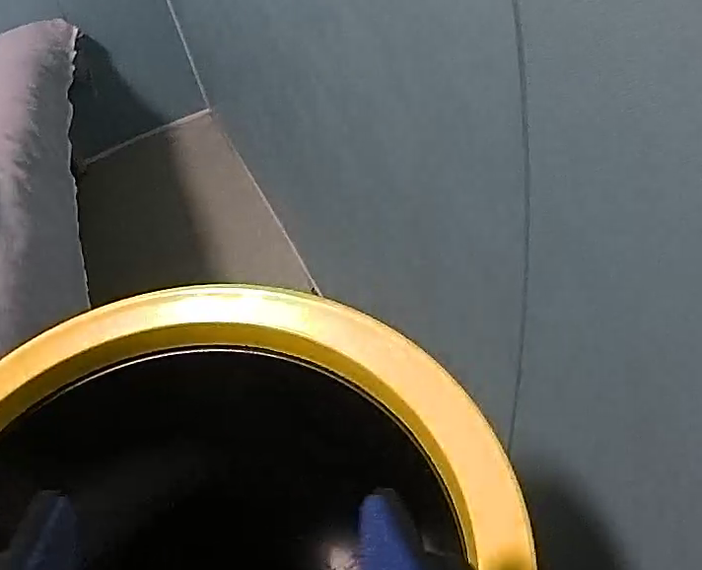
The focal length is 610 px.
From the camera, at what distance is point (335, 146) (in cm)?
58.9

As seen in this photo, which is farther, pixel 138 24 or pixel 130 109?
pixel 130 109

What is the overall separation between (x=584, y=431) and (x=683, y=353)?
11.2 centimetres

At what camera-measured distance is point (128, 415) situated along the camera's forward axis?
0.28 metres

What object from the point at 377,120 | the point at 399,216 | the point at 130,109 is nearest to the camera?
the point at 377,120

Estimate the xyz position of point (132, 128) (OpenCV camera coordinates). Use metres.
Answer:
(-0.619, -0.470, 1.652)

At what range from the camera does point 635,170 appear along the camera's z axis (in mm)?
198

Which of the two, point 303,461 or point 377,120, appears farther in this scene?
point 377,120

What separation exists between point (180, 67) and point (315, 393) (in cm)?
157.3

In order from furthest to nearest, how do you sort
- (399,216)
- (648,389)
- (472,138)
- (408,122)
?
(399,216)
(408,122)
(472,138)
(648,389)

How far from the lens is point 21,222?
1.916ft

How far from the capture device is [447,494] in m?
0.20

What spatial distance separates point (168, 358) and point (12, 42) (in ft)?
4.15

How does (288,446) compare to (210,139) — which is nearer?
(288,446)

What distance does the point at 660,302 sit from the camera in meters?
0.21

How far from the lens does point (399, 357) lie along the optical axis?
0.22 meters

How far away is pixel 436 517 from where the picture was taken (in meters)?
0.21

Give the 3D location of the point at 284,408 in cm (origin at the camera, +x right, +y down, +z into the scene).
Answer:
(-2.9, 5.5, 26.6)

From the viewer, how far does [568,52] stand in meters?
0.20

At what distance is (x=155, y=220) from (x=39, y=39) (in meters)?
0.52

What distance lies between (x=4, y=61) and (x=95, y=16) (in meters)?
0.47

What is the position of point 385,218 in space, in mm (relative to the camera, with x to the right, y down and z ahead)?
(31, -59, 534)

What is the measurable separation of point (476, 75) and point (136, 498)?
27.6 cm
